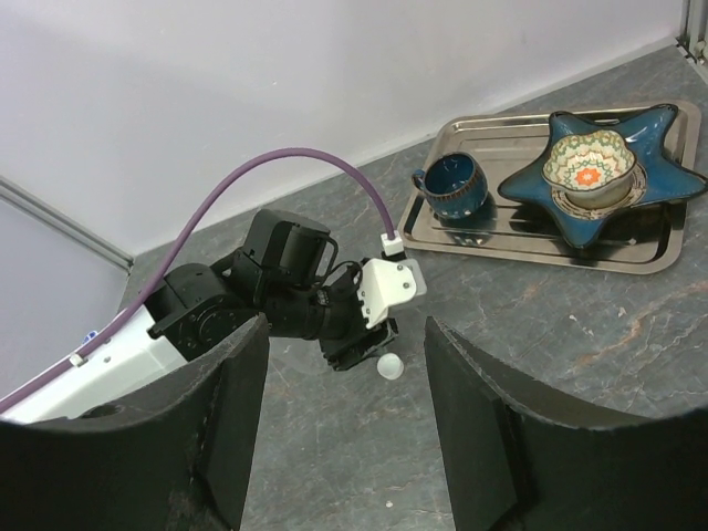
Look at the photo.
Depth to pixel <405, 105>, please. Measure in centimeters. Reply in plain English.
Its depth is about 72.8 centimeters.
Looking at this photo, is pixel <372, 149> or pixel <560, 426> farther from where the picture was taken? Reply in plain English.
Looks like pixel <372, 149>.
Which is nearest the camera out of pixel <278, 455> and pixel <148, 429>? Reply in plain English.
Pixel <148, 429> is closest.
Depth reading at pixel <580, 272>? Measure in centimeters. Reply in plain English.
About 50.1 centimeters from the camera.
Guess how far pixel <477, 139> is from the lens. Measure in centimeters. Reply in plain English.
I'd estimate 68.8 centimeters.
For the log: distance between pixel <278, 455> and pixel <372, 149>? Measure in centimeters. Reply in plain English.
Just about 53.2 centimeters.
Based on this photo, what's the distance between pixel <405, 105> and pixel <477, 139>? Measure in centimeters. Reply in plain English.
Somewhere around 13.6 centimeters.
